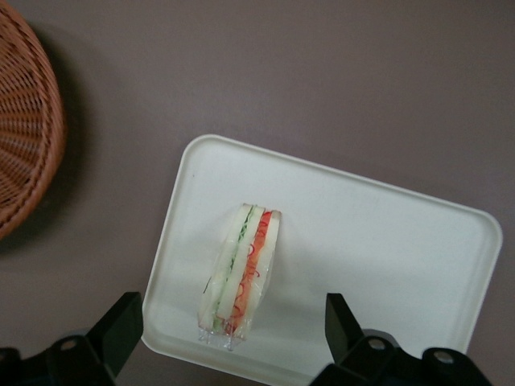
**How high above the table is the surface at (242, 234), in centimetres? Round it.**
Around 3 centimeters.

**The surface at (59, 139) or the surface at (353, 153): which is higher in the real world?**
The surface at (59, 139).

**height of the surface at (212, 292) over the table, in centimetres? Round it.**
Around 8 centimeters.

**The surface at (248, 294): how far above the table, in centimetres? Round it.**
Around 8 centimeters.

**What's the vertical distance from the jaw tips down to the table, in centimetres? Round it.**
Around 21 centimeters.

